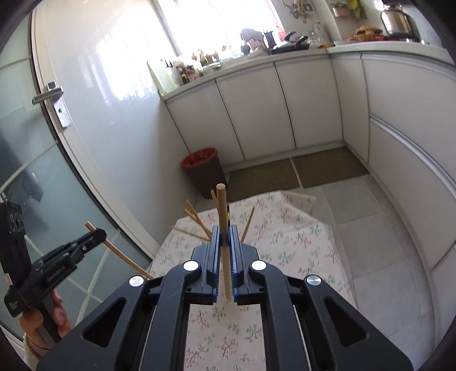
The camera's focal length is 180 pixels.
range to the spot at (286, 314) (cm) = 4.8
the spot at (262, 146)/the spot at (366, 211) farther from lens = spot at (262, 146)
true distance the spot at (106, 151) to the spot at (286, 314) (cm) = 80.4
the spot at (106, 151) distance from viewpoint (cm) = 61.6
